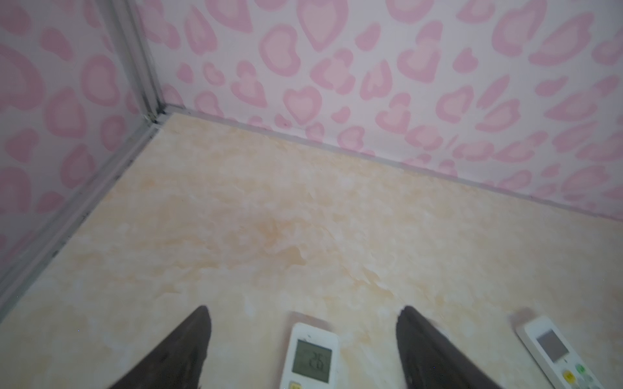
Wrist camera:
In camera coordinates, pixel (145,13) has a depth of 342 mm.
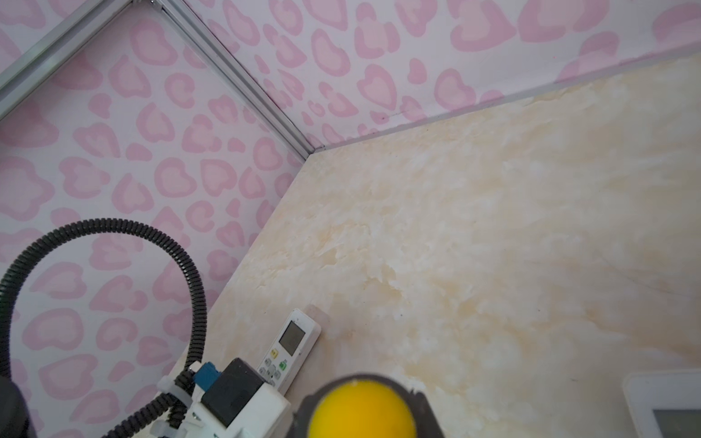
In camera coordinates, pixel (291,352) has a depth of 324 mm.
